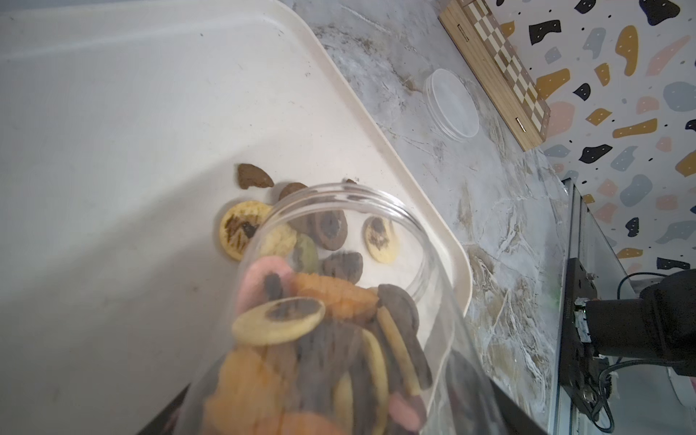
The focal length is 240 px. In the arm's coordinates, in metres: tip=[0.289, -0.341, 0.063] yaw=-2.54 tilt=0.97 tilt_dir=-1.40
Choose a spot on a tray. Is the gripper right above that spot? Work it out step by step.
Tray: at (148, 94)
Spot straight below the gripper: (301, 356)
Gap right in the picture: about -0.092 m
Gap up in the picture: about 0.114 m
Picture right, in the arm's axes = (cos(yaw), sin(yaw)) = (cos(-2.54), sin(-2.54)) = (-0.824, -0.566)
Picture up, in the arm's axes = (-sin(yaw), cos(yaw)) = (0.566, -0.824)
Move = gap right * picture right + gap up * picture up = -0.092 * (-0.824, -0.566) + 0.114 * (0.566, -0.824) = (0.140, -0.042) m
Goal = tip + move = (0.289, -0.341) + (0.140, -0.042) = (0.429, -0.383) m
Distance to move = sqrt(0.140^2 + (-0.042)^2) = 0.146 m
Lined up (within 0.02 m)? 0.146 >= 0.02, so no
